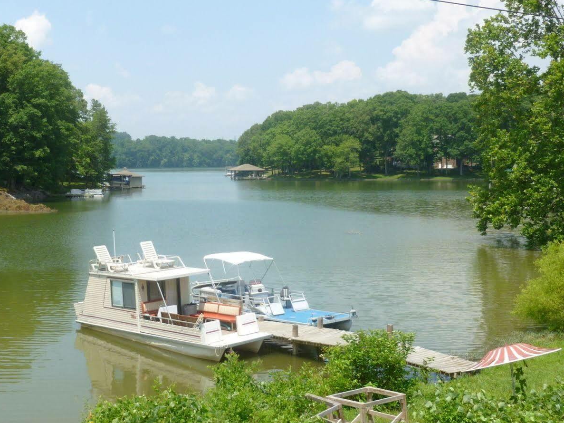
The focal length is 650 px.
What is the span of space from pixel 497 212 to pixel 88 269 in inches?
831

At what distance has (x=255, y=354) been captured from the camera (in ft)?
62.4

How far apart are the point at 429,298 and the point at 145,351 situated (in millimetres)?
11603

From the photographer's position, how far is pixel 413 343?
18.4m

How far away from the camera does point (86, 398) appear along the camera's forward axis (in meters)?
15.5

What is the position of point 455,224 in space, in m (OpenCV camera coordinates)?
(12.91, 0.96, 49.88)

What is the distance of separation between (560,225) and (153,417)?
2839cm

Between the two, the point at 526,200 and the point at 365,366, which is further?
the point at 526,200

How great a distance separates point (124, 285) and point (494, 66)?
23.0 meters

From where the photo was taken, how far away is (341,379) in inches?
471

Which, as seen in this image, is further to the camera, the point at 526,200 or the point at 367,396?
the point at 526,200

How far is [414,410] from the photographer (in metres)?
8.86

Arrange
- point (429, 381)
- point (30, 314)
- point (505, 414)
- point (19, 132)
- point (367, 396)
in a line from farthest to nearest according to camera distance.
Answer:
point (19, 132)
point (30, 314)
point (429, 381)
point (367, 396)
point (505, 414)

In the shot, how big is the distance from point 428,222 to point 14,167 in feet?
145

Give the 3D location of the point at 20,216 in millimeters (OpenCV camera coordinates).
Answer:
(-23181, 503, 55687)

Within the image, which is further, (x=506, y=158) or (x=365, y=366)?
(x=506, y=158)

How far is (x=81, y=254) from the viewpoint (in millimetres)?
36394

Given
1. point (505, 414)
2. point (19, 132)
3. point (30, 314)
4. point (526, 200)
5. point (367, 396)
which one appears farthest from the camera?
point (19, 132)

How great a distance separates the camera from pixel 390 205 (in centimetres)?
6823

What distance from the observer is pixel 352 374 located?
12.0 m

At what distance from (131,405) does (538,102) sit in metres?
29.0

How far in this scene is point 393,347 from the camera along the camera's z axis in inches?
483

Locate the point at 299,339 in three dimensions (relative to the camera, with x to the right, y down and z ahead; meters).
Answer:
(0.48, 3.68, 18.91)
